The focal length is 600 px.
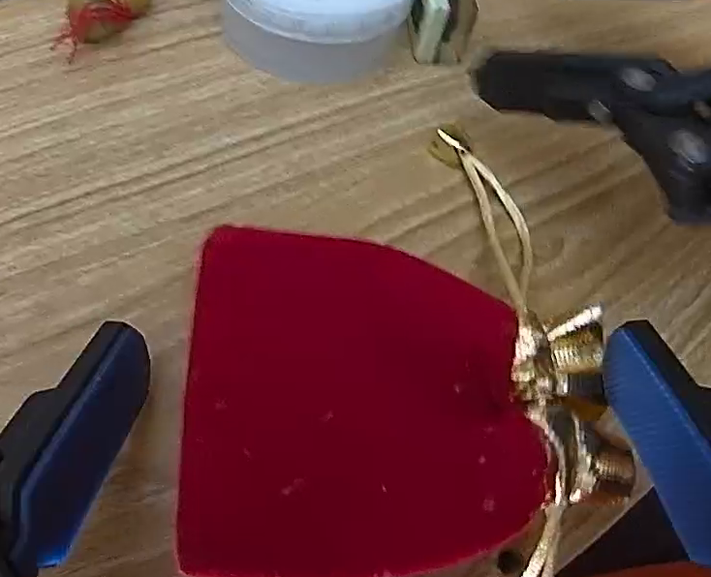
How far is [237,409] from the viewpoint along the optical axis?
113 mm

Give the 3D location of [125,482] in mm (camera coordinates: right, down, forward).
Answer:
(-48, 43, 115)

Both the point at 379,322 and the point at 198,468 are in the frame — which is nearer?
the point at 198,468

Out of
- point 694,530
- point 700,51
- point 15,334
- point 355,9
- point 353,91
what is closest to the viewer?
point 694,530

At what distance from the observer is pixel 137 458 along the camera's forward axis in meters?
0.12

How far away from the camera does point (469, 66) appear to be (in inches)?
7.63

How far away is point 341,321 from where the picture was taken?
12.6cm

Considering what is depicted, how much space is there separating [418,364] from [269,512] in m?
0.04

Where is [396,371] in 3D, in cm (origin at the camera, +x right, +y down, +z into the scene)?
(0.8, 1.7, 12.0)

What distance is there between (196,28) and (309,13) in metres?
0.05

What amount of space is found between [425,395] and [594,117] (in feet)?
0.25

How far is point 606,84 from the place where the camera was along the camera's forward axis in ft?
0.41

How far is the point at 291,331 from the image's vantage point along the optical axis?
124 millimetres

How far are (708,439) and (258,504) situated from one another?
0.07m

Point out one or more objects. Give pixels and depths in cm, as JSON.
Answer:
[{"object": "red pouch", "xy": [350, 410], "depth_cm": 11.5}]

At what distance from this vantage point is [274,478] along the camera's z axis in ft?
0.35

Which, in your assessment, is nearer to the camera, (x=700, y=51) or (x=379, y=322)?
(x=379, y=322)

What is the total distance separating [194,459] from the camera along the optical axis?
0.348 ft
